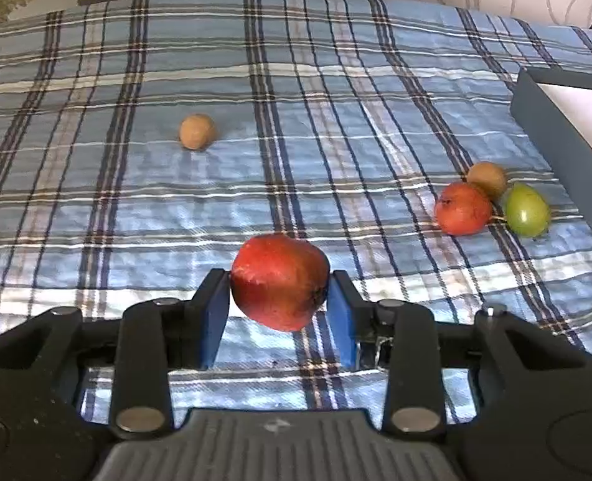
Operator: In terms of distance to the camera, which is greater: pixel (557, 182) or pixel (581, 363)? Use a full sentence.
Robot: From the camera's viewpoint, the farther of pixel (557, 182) and pixel (581, 363) is pixel (557, 182).
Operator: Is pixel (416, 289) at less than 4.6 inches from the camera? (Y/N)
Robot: N.
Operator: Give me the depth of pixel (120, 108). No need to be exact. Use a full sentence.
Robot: From where the picture was taken, pixel (120, 108) is about 13 inches away.
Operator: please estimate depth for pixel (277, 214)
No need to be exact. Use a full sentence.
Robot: Pixel (277, 214) sits 10 inches from the camera.
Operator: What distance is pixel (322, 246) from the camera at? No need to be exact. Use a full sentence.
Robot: In this image, the depth of pixel (322, 246) is roughly 10 inches.
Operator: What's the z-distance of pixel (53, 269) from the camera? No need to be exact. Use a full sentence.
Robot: The photo places pixel (53, 269) at a depth of 9 inches.
